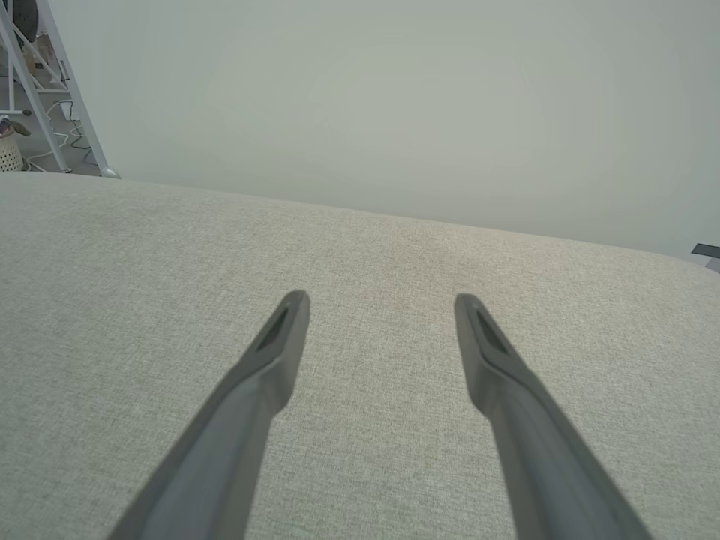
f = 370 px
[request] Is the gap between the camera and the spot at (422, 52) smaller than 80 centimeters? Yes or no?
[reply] yes
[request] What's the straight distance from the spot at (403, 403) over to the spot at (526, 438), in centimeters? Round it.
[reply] 19 centimeters
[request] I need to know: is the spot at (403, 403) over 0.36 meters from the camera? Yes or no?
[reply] no
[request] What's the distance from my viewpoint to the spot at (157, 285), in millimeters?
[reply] 321 millimeters
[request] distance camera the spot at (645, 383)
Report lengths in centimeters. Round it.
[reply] 27 centimeters
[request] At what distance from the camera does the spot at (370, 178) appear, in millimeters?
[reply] 658 millimeters
